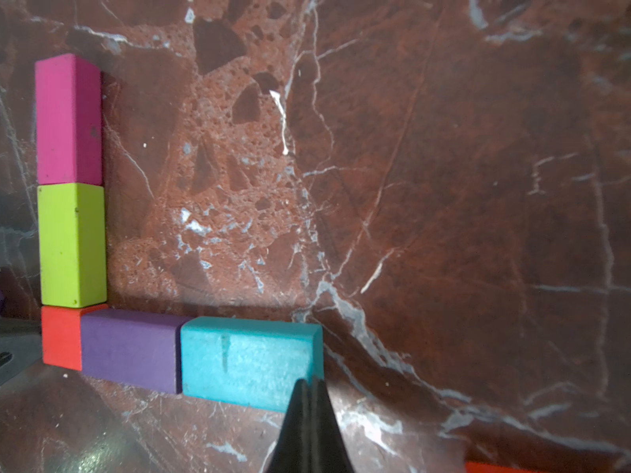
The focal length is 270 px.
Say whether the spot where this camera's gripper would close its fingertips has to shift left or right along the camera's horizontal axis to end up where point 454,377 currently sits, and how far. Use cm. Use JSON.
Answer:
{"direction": "right", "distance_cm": 5.3}

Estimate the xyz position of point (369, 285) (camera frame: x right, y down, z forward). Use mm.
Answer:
(21, 18, 106)

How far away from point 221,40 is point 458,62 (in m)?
0.101

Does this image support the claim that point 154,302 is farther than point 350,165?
Yes

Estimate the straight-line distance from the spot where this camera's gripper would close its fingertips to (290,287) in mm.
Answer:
37

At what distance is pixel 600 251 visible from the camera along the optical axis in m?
0.086

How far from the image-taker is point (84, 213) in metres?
0.134

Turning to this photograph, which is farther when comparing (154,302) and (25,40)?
(25,40)

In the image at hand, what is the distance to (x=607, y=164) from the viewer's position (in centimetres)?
8.5

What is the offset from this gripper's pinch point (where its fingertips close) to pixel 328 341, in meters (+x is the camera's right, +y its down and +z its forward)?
(0.007, -0.010, 0.016)

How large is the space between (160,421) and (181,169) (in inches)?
4.84

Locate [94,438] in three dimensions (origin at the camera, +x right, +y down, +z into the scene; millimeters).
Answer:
(-130, 111, 151)

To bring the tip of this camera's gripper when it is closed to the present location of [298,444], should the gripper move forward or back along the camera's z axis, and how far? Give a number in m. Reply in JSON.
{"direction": "back", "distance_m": 0.029}

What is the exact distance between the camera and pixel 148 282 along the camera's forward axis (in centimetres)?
13.7

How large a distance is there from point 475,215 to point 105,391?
8.06 inches

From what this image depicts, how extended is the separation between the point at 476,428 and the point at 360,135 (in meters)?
0.110

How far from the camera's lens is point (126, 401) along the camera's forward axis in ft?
0.470

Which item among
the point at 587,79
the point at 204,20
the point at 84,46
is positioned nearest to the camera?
the point at 587,79

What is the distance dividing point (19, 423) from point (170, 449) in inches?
5.02

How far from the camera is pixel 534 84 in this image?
0.295 ft

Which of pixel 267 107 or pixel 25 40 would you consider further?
pixel 25 40

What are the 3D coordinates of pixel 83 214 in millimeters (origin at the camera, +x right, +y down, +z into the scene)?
(-120, -11, 133)

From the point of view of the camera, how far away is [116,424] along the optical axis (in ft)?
0.477

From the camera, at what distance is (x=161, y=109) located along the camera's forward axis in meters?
0.132

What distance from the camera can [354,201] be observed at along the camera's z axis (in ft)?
0.351

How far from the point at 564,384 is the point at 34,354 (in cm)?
24.9

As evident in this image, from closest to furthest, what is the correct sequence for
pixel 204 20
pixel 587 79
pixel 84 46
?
1. pixel 587 79
2. pixel 204 20
3. pixel 84 46
